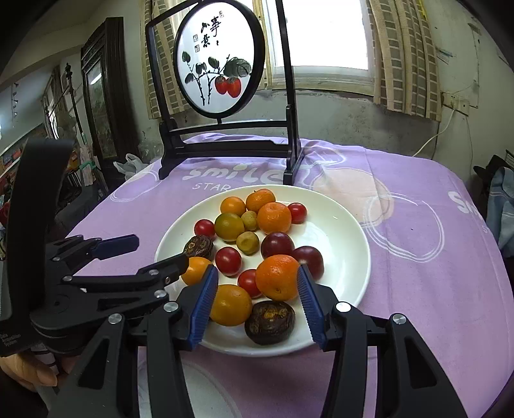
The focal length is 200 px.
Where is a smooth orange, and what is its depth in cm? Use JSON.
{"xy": [275, 275], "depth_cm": 15.7}
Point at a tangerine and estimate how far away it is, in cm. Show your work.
Location: (263, 196)
Edges: (246, 208), (271, 191)
Size in pixels = √((271 − 246)² + (208 − 191)²) = 30 px
Physical size ≈ 4.3 cm
Depth = focal length × physical size ÷ size in pixels = 200 × 4.3 ÷ 30 = 28.7 cm
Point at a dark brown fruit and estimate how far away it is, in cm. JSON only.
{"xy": [270, 324], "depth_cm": 14.4}
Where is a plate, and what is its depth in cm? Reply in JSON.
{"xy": [331, 228], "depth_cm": 25.5}
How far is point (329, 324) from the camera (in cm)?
7.1
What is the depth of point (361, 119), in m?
0.787
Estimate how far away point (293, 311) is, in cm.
15.6
